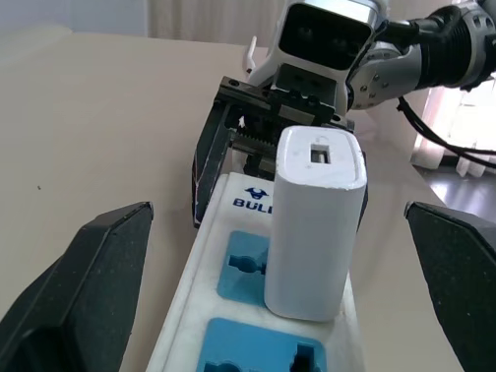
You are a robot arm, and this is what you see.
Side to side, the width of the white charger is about one inch.
